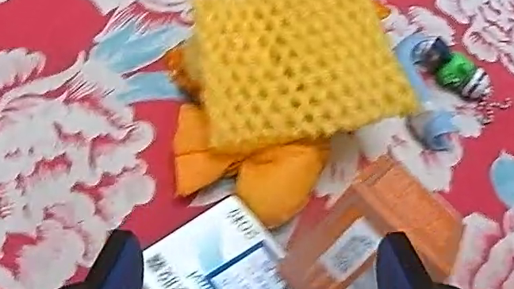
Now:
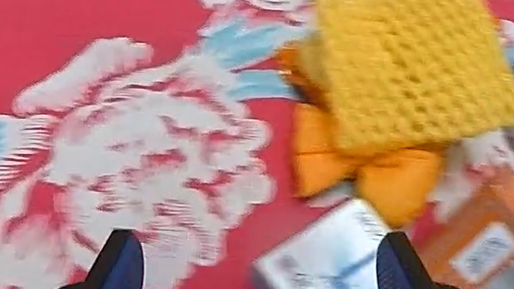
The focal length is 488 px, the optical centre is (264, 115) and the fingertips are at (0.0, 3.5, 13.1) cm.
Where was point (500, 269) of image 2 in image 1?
[366, 265]
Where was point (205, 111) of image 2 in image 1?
[94, 116]
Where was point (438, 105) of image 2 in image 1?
[313, 99]
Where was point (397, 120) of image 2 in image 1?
[270, 116]
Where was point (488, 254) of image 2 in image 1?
[353, 250]
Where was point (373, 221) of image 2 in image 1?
[247, 219]
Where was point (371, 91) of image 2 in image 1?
[244, 88]
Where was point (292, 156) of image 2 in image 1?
[173, 156]
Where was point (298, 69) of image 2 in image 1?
[183, 69]
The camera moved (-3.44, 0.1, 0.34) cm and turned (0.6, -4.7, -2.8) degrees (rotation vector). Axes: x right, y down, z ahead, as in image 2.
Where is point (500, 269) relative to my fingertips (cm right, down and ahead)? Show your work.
In image 1: (366, 265)
Lens distortion: too large to triangulate
Depth ≈ 14.1 cm
Right of the camera ≈ 7.7 cm
Down from the camera ≈ 5.1 cm
From the fingertips = (right, down, depth) - fingertips = (7.7, 5.1, 14.1) - (0.0, 3.5, 13.1) = (7.7, 1.6, 1.0) cm
If I closed now, would that point be between the fingertips? no
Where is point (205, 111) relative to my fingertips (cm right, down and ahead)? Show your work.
In image 1: (94, 116)
Lens distortion: too large to triangulate
Depth ≈ 22.0 cm
Right of the camera = (x - centre x) * depth / focal length = (205 - 264) * 22.0 / 488 = -2.7 cm
Down from the camera = (y - centre y) * depth / focal length = (111 - 115) * 22.0 / 488 = -0.2 cm
From the fingertips = (right, down, depth) - fingertips = (-2.7, -0.2, 22.0) - (0.0, 3.5, 13.1) = (-2.7, -3.7, 8.9) cm
If I closed now, would that point be between the fingertips? no
